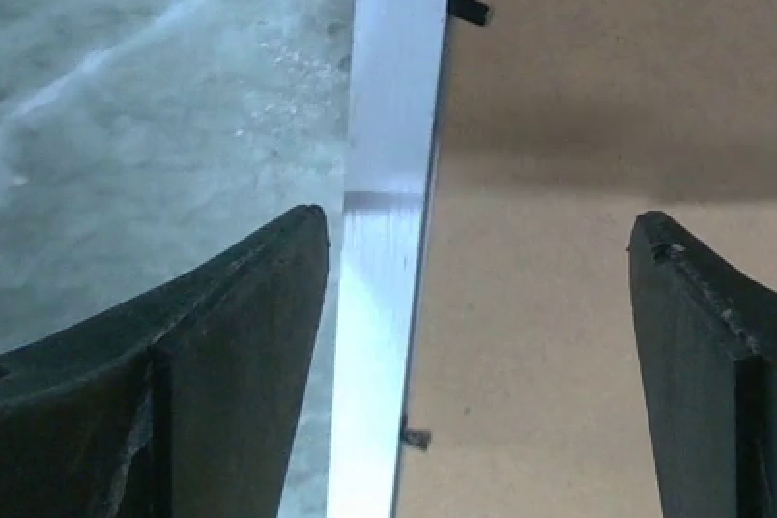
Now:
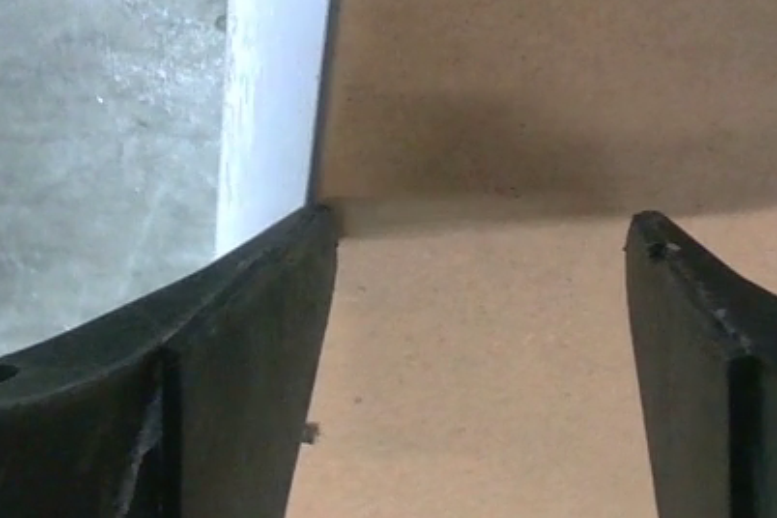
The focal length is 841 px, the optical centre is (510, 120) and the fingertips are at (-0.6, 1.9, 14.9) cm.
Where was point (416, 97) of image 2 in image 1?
[521, 131]
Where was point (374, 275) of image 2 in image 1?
[481, 294]
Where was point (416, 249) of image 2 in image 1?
[521, 268]
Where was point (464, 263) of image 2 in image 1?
[565, 280]
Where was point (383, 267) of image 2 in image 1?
[490, 288]
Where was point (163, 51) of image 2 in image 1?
[294, 89]
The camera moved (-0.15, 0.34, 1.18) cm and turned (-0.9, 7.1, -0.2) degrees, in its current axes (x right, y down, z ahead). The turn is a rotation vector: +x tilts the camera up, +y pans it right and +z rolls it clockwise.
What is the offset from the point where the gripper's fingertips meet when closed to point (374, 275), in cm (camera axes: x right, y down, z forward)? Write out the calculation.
Match in image 1: (481, 294)
Lens distortion: small
With the camera's turn undone = (481, 294) rotated by (0.9, -7.1, 0.2) degrees = (375, 282)
Disparity in y = 282 - 275 = 7 px, too small to triangulate
Depth by eye: about 16.1 cm
Right of the camera = (x - centre x) * depth / focal length = (374 - 510) * 16.1 / 841 = -2.6 cm
Down from the camera = (y - centre y) * depth / focal length = (275 - 120) * 16.1 / 841 = 3.0 cm
Offset = (right, down, depth) - fingertips = (-2.6, 3.0, 16.1) - (-0.6, 1.9, 14.9) = (-2.0, 1.1, 1.2) cm
If I closed now, would that point be between the fingertips? maybe
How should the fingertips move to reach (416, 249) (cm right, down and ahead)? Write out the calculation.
Match in image 1: (521, 268)
Lens distortion: small
With the camera's turn undone = (521, 268) rotated by (0.9, -7.1, 0.2) degrees = (416, 255)
Disparity in y = 255 - 249 = 6 px, too small to triangulate
Depth by eye: about 15.9 cm
Right of the camera = (x - centre x) * depth / focal length = (416 - 510) * 15.9 / 841 = -1.8 cm
Down from the camera = (y - centre y) * depth / focal length = (249 - 120) * 15.9 / 841 = 2.4 cm
Offset = (right, down, depth) - fingertips = (-1.8, 2.4, 15.9) - (-0.6, 1.9, 14.9) = (-1.2, 0.5, 1.0) cm
If I closed now, would that point be between the fingertips? maybe
